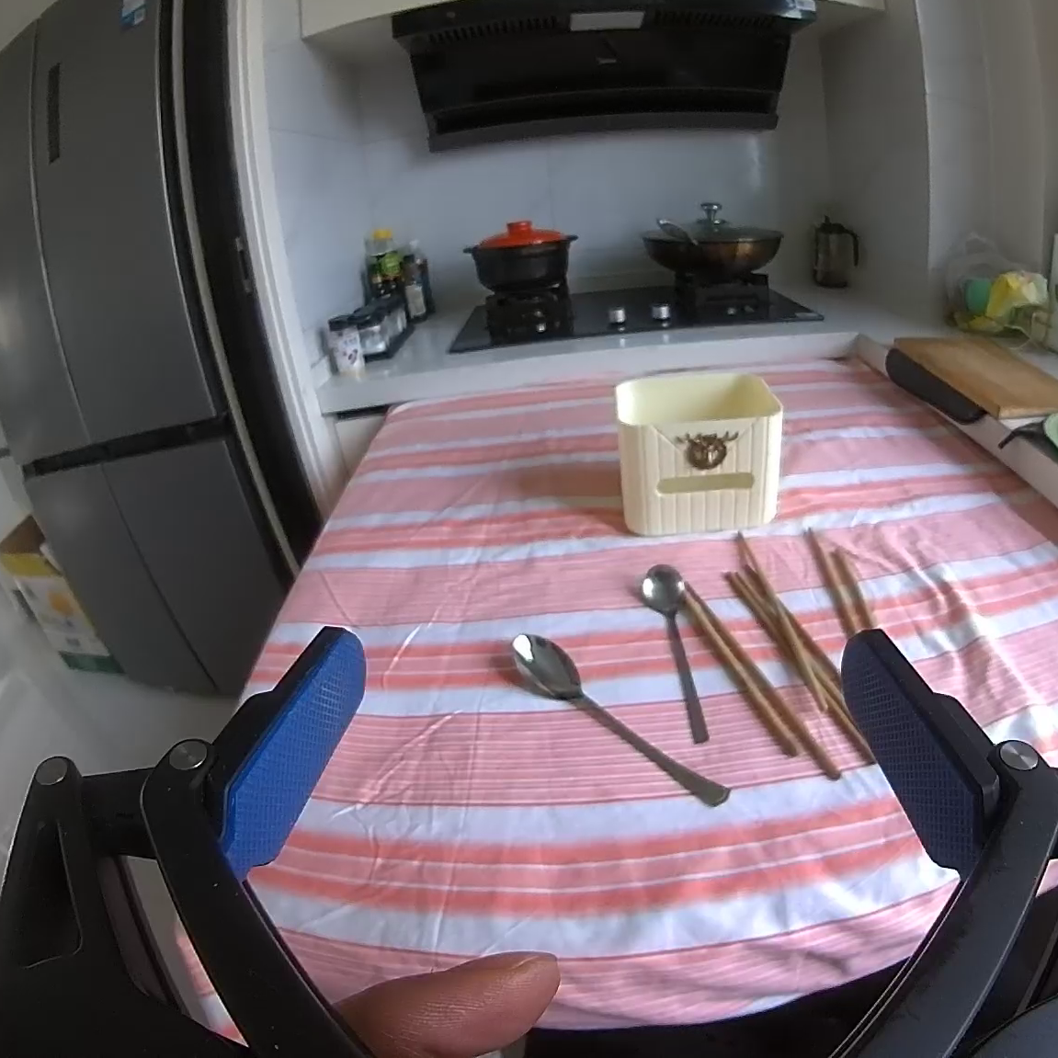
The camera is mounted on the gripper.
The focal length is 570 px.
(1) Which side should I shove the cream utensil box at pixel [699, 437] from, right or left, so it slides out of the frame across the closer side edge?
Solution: Left.
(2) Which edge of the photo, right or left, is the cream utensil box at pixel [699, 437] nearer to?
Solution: Right.
